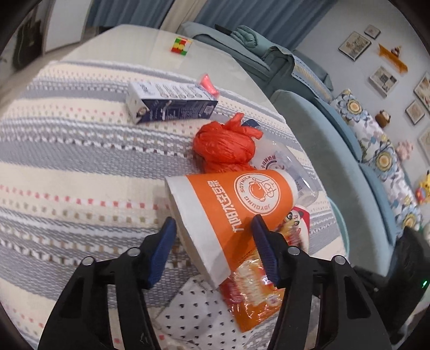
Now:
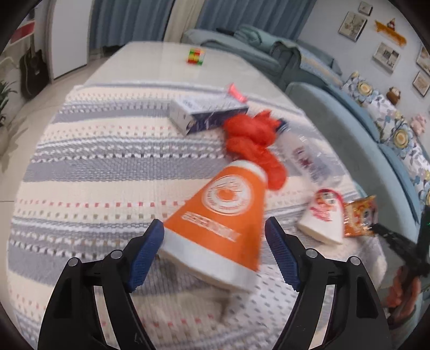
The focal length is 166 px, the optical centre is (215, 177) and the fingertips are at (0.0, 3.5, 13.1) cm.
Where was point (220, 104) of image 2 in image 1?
[184, 94]
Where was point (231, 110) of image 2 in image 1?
[195, 100]
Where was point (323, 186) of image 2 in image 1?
[294, 202]
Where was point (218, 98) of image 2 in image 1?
[184, 86]
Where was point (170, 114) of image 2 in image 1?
[126, 98]
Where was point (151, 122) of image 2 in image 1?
[105, 106]
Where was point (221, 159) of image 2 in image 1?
[172, 157]
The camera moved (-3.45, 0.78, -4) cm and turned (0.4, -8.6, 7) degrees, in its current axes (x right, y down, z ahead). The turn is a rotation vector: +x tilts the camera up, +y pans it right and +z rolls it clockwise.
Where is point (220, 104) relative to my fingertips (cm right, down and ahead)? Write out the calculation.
In image 1: (184, 94)
Lens distortion: too large to triangulate
Estimated depth ≈ 25.8 cm
Right of the camera ≈ 1.0 cm
Down from the camera ≈ -12.2 cm
Offset = (right, down, depth) - fingertips = (1.0, -12.2, 25.8) - (0.0, 3.5, 13.1) = (1.0, -15.7, 12.7) cm
Would closing now pinch that exact spot? no
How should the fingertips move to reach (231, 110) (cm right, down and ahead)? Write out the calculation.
In image 1: (195, 100)
Lens distortion: too large to triangulate
Estimated depth ≈ 26.2 cm
Right of the camera ≈ 2.8 cm
Down from the camera ≈ -11.4 cm
Offset = (right, down, depth) - fingertips = (2.8, -11.4, 26.2) - (0.0, 3.5, 13.1) = (2.8, -14.9, 13.1) cm
Would closing now pinch that exact spot? no
